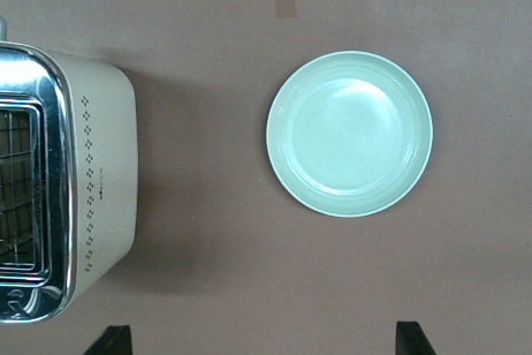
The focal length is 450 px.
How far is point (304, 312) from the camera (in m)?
0.585
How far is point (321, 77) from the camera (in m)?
0.530
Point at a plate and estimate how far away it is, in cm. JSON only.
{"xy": [349, 130], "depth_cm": 54.7}
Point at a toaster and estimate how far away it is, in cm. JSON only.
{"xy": [46, 119], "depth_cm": 36.9}
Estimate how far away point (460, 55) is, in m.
0.545
